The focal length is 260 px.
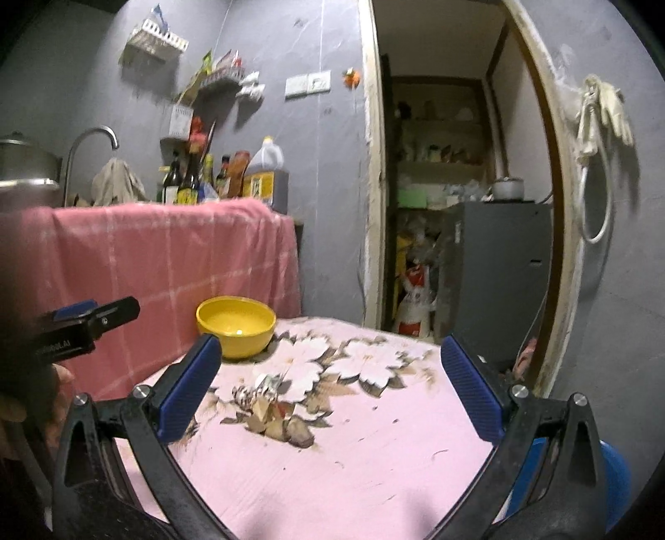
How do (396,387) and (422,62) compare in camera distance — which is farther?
(422,62)

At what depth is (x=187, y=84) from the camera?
30.72 inches

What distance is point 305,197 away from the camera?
79.4 centimetres

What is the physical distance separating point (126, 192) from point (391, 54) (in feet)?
6.503

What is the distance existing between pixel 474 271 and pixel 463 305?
15.9cm

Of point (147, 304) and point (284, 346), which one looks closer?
point (147, 304)

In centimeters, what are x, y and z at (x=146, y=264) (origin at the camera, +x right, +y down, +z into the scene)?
(-25.2, 0.1, 29.1)

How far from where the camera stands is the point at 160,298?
31.9cm

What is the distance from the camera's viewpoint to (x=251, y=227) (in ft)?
1.708

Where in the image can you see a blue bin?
[614, 477]

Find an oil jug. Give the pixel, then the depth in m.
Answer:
(266, 175), 0.660 m

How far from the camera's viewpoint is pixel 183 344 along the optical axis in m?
0.365

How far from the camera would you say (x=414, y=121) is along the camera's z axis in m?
1.771

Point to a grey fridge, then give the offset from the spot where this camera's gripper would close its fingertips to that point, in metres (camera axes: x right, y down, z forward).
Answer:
(499,270), offset (0.755, -0.008, 0.809)

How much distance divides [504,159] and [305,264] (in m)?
1.678

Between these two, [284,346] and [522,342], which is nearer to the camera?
[284,346]

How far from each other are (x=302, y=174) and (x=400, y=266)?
1036 mm

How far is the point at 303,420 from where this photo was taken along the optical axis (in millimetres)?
231

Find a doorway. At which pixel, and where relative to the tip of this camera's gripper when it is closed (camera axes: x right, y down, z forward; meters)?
(457, 208), offset (0.607, -0.297, 0.939)

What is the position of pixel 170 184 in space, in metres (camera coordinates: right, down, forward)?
(-0.535, -0.273, 0.722)

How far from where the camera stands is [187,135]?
797mm
